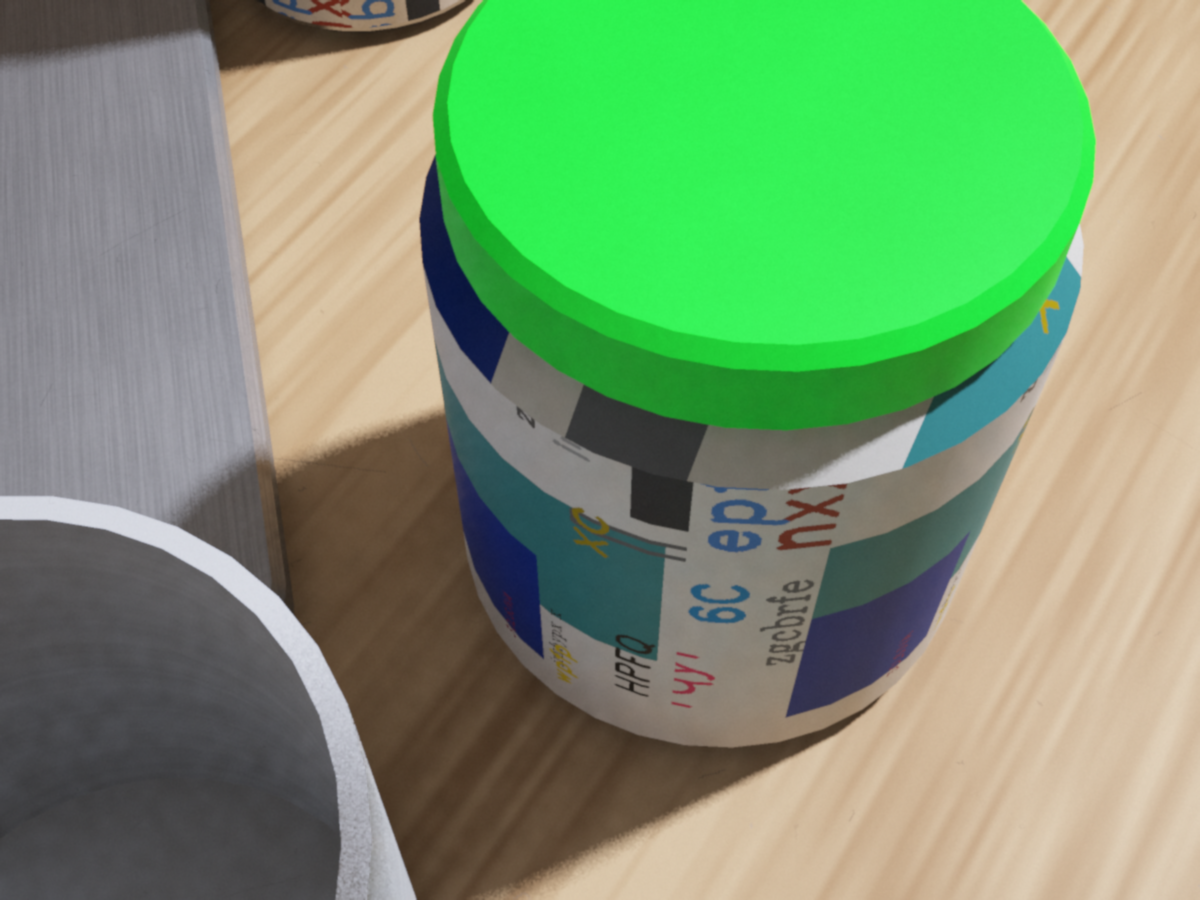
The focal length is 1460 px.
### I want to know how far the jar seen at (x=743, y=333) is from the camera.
Roughly 15.4 centimetres.

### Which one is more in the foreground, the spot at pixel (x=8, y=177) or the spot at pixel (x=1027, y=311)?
The spot at pixel (x=1027, y=311).

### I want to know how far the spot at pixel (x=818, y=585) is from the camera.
Roughly 18.8 centimetres.

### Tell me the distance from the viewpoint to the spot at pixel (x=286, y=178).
Roughly 30.7 centimetres.

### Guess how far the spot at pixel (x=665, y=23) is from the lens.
Roughly 18.1 centimetres.

